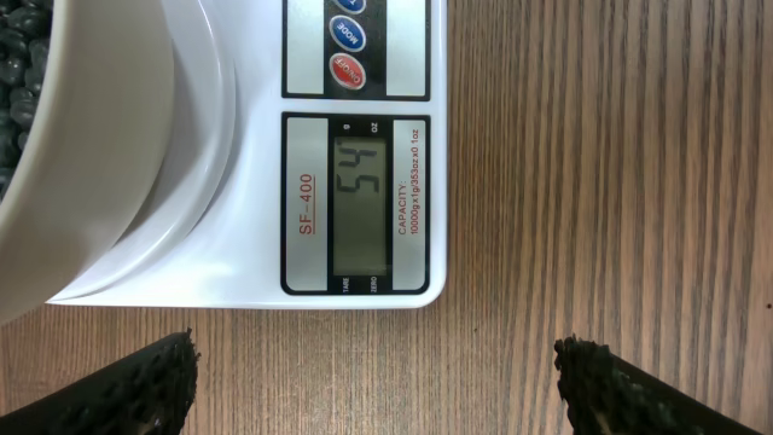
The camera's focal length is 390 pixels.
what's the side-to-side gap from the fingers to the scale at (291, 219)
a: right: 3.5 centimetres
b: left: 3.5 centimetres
b: left: 3.5 centimetres
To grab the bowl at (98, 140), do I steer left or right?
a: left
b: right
a: left
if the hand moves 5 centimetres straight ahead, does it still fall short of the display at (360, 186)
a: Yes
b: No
a: Yes
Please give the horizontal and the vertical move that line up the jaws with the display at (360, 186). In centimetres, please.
Left: 1.0 centimetres and up: 1.8 centimetres.
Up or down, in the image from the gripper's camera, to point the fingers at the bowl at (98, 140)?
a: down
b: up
b: up
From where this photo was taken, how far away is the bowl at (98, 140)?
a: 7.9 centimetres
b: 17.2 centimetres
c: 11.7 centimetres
a: 7.9 centimetres
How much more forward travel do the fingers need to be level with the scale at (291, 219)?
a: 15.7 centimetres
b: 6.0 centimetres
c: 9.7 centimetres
b: 6.0 centimetres
